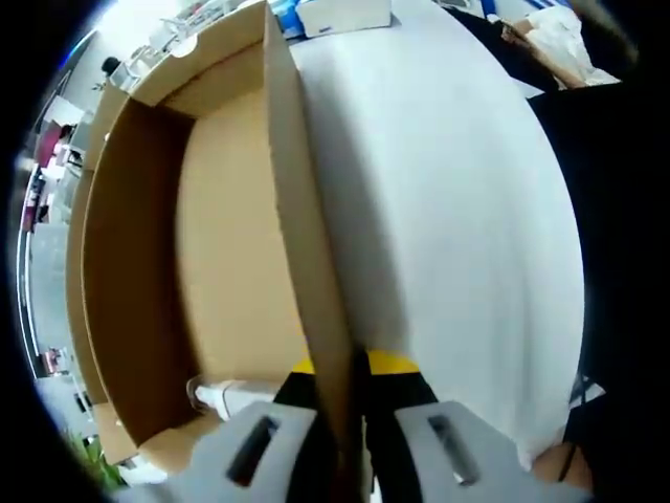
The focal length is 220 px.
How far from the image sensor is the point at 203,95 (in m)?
0.130

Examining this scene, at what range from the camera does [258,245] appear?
13.5 cm

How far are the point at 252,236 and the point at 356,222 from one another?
6.8 cm

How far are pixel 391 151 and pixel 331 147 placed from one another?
0.135ft

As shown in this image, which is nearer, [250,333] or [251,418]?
[251,418]

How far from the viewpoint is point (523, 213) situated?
119 millimetres

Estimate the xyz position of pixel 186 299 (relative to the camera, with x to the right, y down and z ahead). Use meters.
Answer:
(-0.130, 0.036, 0.139)

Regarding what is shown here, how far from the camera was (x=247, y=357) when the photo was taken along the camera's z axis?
0.422ft

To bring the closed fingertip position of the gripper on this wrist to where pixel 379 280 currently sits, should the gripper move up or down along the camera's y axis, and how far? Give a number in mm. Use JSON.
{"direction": "up", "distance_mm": 35}

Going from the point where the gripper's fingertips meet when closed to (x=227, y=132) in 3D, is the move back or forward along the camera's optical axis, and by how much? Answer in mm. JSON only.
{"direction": "forward", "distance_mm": 27}

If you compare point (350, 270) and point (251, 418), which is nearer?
point (251, 418)

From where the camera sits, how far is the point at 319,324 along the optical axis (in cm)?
7.6

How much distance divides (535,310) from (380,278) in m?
0.118

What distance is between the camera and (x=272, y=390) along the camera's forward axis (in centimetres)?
10.7

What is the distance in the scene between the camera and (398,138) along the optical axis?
0.135 meters

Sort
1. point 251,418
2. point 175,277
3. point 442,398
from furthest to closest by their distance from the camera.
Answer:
point 175,277 > point 442,398 > point 251,418

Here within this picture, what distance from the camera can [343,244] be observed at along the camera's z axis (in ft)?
0.435

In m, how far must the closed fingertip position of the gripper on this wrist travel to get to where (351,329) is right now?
0.007

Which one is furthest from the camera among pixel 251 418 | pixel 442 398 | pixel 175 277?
pixel 175 277

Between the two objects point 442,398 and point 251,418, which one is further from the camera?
point 442,398

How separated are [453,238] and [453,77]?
0.154 m

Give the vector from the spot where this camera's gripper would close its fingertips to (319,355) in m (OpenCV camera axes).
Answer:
(-0.007, -0.017, -0.057)

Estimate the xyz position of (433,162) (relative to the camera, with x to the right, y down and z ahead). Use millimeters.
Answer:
(56, -60, 130)

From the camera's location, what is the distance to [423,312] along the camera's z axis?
0.123 meters

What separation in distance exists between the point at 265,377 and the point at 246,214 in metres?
0.113

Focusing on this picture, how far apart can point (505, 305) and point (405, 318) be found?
0.227 feet

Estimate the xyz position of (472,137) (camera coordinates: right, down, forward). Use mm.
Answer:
(91, -86, 128)
